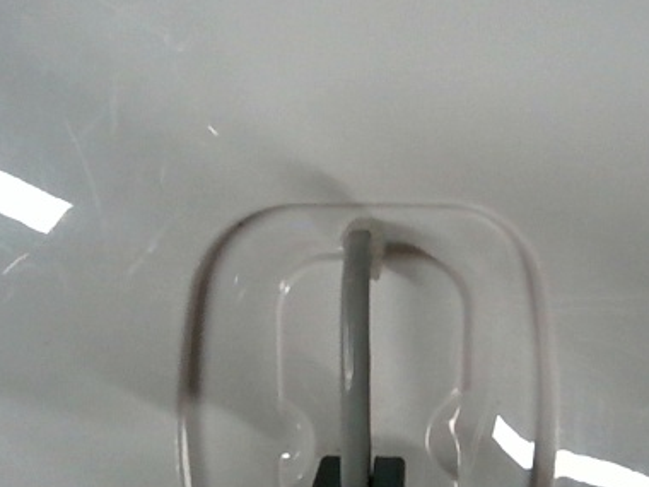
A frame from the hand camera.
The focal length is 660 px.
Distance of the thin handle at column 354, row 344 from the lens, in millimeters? Approx. 152 millimeters.
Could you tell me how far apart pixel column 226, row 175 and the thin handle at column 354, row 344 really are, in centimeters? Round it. Approx. 6 centimeters.
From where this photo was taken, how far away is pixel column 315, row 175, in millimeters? Approx. 174 millimeters.
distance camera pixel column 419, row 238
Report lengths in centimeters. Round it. Approx. 18 centimeters.
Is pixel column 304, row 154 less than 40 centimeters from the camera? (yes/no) Yes.
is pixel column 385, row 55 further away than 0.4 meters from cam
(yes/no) No.
